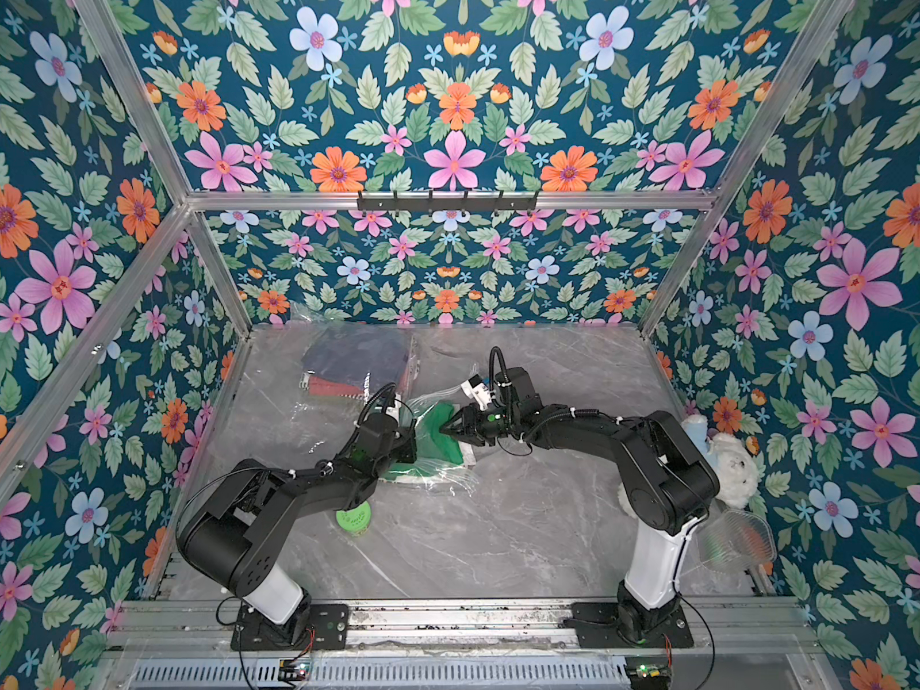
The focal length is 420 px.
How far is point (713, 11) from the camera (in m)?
0.70
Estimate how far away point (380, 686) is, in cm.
69.4
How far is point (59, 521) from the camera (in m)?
0.66
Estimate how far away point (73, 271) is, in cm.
67.9
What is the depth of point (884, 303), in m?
0.62
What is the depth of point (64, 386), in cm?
61.6
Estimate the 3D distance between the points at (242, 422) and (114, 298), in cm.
40.7
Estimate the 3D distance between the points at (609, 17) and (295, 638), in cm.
114.2
